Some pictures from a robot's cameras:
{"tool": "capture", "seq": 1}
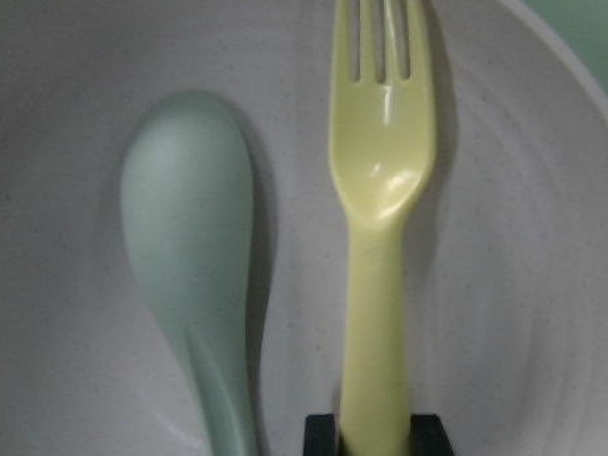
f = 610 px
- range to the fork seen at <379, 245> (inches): 6
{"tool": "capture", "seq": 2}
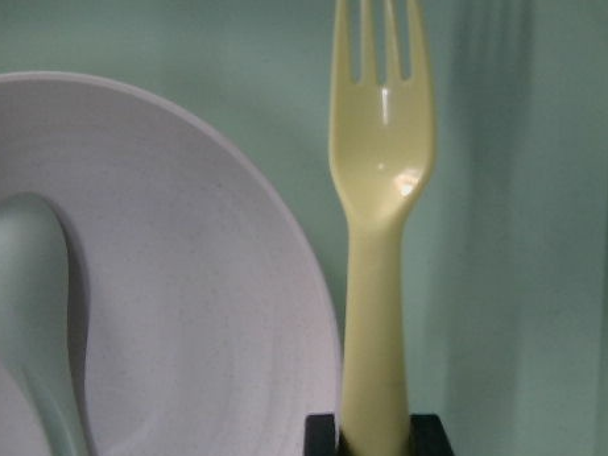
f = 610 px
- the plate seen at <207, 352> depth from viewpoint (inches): 9
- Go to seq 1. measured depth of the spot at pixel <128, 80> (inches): 6
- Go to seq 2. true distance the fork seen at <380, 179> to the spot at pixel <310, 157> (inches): 2
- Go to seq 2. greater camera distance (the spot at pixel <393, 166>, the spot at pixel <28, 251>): spot at pixel <28, 251>
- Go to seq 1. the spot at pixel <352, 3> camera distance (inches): 6
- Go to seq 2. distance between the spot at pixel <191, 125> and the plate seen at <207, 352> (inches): 3
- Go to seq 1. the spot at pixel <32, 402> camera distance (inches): 7
